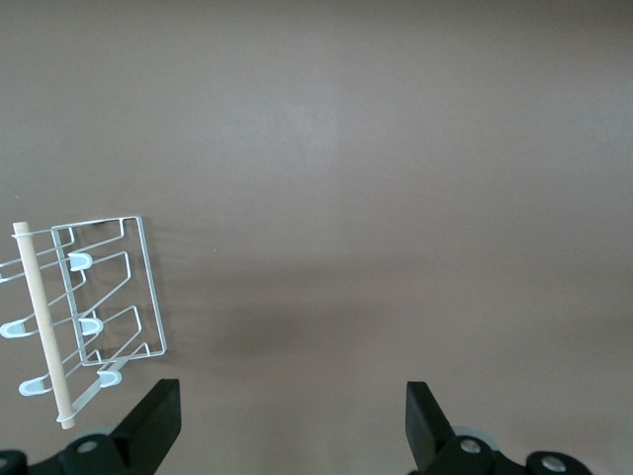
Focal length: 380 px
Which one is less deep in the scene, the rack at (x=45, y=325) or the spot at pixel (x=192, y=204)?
the rack at (x=45, y=325)
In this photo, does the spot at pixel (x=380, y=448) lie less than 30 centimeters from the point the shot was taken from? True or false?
false
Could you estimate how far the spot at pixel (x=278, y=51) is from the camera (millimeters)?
567 millimeters
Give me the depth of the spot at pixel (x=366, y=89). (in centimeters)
58.4 centimeters
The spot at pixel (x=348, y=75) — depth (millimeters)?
579 millimeters
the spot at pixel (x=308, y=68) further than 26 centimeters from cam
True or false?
true
